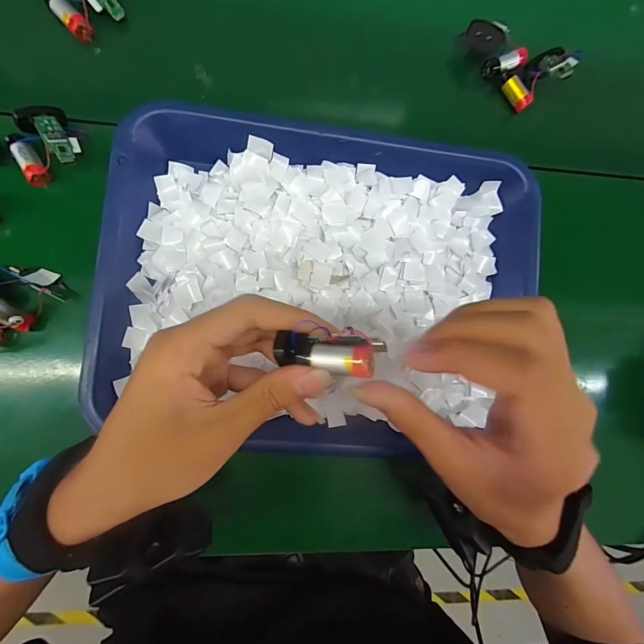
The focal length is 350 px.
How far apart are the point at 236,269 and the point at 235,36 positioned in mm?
1041

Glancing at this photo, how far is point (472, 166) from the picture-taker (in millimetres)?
292

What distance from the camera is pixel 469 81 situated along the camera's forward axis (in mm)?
350

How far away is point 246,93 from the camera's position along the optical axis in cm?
105.5

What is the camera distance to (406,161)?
28.8 centimetres

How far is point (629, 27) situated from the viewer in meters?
0.358

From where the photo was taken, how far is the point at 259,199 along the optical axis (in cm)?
27.8

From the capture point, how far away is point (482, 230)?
0.306 metres

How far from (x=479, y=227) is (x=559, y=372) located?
19.9 centimetres

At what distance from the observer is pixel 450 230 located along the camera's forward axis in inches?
11.88

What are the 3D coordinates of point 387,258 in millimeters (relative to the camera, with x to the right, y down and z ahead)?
(54, -53, 290)

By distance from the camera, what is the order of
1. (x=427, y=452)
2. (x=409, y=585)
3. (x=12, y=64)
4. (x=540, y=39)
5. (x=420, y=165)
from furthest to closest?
(x=12, y=64) > (x=540, y=39) > (x=409, y=585) > (x=420, y=165) > (x=427, y=452)

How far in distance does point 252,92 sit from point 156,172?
0.976 metres

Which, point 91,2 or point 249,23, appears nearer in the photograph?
point 91,2

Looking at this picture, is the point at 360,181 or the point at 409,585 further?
the point at 409,585

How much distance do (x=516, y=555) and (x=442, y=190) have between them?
26.8cm

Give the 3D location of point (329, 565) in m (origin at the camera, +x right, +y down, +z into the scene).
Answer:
(0.007, 0.235, 0.336)

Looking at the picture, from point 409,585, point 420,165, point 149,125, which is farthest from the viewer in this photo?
point 409,585

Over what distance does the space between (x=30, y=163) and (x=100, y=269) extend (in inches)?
4.24

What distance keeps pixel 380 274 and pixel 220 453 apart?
183 millimetres

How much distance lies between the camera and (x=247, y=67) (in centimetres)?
101.4

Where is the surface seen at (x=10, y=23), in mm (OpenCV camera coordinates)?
(-657, -629, 733)
